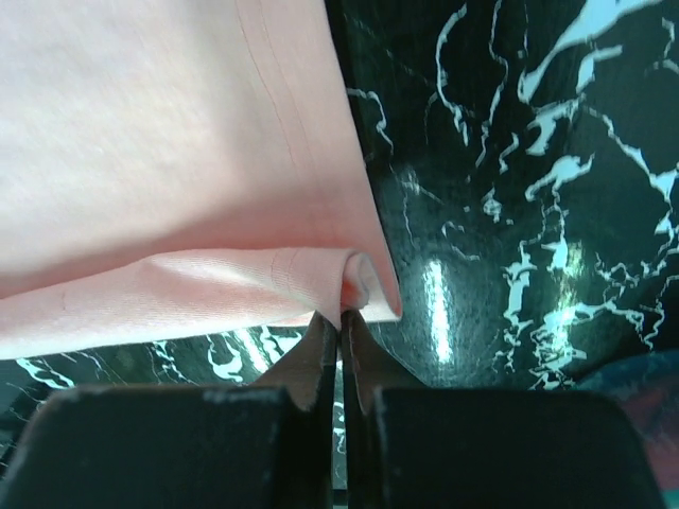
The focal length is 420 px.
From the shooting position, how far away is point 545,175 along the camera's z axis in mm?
143

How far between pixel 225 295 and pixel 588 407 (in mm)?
151

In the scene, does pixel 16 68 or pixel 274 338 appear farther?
pixel 274 338

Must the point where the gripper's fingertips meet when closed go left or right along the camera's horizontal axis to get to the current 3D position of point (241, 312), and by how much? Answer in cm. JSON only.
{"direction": "left", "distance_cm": 4.0}

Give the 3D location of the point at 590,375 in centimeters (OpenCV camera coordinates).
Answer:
(12.6, 6.0, 21.1)

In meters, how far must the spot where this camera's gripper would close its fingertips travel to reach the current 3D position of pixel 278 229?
0.041

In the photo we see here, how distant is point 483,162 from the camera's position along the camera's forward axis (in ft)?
0.466

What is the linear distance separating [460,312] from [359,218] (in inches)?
2.83

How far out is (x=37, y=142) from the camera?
0.145 meters

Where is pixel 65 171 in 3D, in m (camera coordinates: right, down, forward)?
(-0.103, -0.032, 0.152)

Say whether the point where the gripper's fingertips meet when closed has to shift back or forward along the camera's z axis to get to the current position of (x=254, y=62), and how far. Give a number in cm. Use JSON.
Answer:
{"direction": "back", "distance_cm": 2.6}

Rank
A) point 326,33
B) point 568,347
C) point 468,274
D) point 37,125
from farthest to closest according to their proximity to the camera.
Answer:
point 568,347 → point 468,274 → point 37,125 → point 326,33

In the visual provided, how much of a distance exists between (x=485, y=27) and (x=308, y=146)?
0.207 ft

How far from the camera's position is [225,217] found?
16.1cm

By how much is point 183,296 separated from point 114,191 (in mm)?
48

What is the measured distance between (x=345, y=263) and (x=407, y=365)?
98 mm

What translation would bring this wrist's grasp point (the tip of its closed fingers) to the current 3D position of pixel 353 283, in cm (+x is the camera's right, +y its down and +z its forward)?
(0.5, -1.0, 0.3)

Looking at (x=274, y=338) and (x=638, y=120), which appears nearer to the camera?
(x=638, y=120)

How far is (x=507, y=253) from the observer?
6.59 inches

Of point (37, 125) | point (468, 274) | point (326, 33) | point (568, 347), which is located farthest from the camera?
point (568, 347)

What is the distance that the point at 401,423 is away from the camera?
0.106 feet

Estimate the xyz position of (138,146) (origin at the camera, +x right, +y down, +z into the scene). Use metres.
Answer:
(-0.071, -0.039, 0.143)

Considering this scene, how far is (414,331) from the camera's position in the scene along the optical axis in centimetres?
20.5

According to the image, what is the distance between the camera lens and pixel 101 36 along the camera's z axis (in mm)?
121

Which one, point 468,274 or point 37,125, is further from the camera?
point 468,274

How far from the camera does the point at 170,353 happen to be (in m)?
0.237
